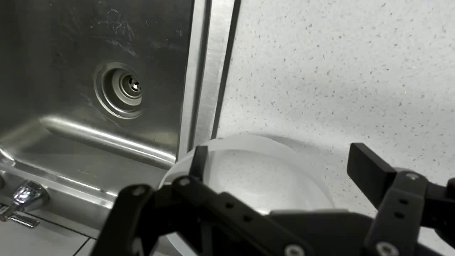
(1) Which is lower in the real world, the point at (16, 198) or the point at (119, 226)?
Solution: It's the point at (16, 198).
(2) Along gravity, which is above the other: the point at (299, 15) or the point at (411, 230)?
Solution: It's the point at (411, 230).
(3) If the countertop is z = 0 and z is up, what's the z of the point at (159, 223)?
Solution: It's 216 millimeters up.
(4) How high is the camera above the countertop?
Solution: The camera is at 286 millimeters.
